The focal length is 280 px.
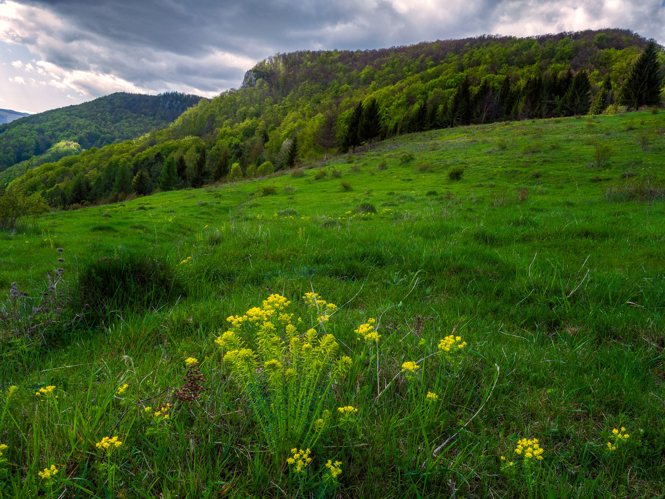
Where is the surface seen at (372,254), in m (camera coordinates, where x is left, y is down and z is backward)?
(-0.64, 0.08, -4.56)

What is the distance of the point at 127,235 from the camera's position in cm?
1103

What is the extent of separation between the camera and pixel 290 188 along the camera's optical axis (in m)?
23.5

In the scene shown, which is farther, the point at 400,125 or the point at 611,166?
the point at 400,125

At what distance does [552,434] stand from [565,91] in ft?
257

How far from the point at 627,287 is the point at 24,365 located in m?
5.58

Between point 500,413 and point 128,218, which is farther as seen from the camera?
point 128,218

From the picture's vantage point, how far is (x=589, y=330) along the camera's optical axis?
97.5 inches

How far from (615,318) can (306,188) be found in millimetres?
22623

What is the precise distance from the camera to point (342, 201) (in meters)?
15.8

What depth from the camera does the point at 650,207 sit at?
8.89 m

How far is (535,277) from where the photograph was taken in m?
3.42

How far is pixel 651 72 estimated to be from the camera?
4194 centimetres

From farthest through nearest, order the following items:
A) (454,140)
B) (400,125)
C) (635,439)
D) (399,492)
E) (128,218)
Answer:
(400,125) → (454,140) → (128,218) → (635,439) → (399,492)

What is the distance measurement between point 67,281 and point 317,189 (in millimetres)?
20759

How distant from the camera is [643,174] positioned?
1440 centimetres

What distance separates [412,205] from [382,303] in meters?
10.3

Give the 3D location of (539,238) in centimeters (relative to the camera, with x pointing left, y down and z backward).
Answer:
(-416, -22, -568)

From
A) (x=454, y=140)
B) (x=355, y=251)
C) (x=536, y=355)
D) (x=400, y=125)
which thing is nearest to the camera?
(x=536, y=355)

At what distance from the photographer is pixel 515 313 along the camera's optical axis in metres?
2.93

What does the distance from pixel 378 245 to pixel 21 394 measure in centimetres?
424

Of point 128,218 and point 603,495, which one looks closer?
point 603,495

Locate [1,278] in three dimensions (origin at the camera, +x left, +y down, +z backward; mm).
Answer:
(6381, 558, -5469)
